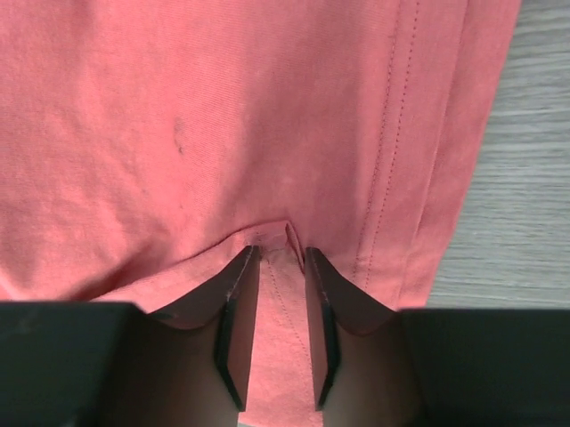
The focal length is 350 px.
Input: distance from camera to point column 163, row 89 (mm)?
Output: 136mm
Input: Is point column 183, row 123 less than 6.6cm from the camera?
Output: No
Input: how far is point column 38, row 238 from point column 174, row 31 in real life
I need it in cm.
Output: 11.3cm
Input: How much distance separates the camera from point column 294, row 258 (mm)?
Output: 152mm
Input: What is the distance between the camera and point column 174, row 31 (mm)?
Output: 126mm
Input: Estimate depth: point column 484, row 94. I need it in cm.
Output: 11.6cm
